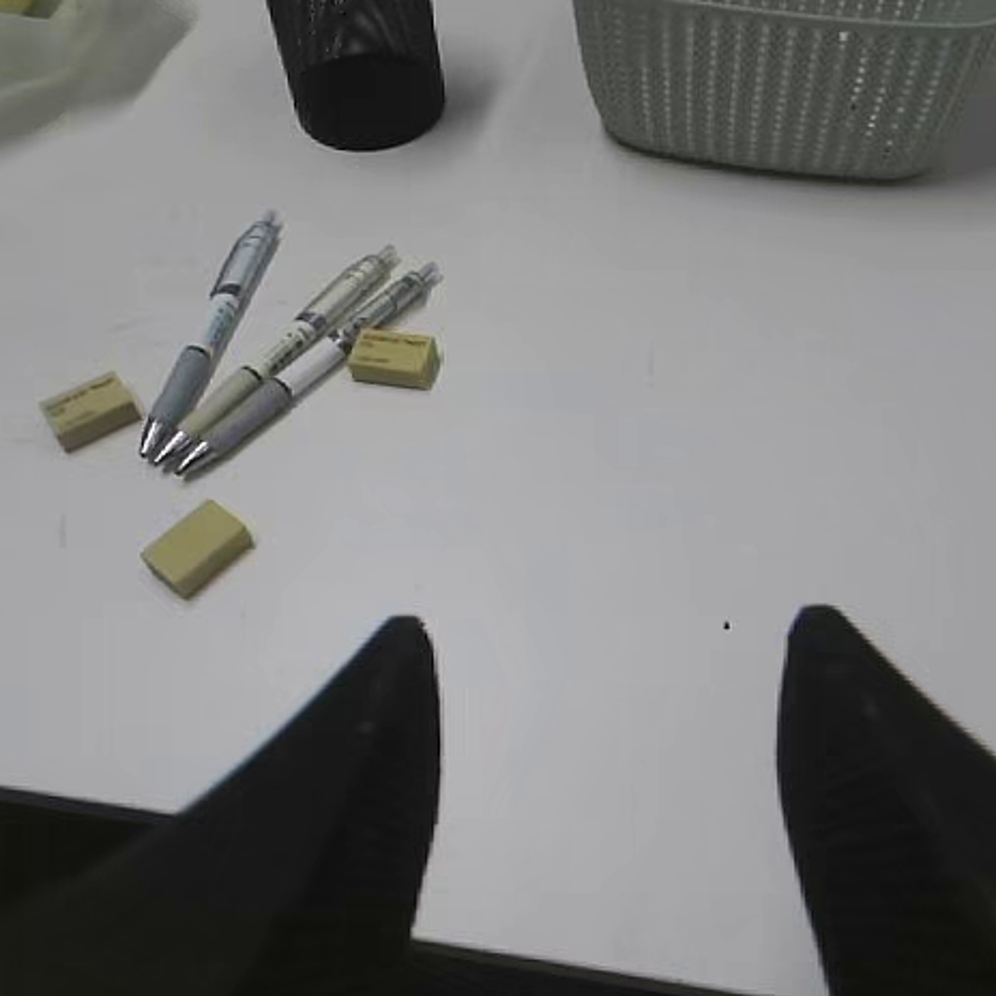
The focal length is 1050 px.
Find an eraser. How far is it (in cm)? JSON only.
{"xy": [202, 546], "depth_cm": 37.2}
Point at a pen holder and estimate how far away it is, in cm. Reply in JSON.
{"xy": [359, 59], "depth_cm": 48.8}
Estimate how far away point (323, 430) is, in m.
0.417
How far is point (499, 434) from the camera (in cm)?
41.6
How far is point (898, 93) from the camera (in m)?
0.462
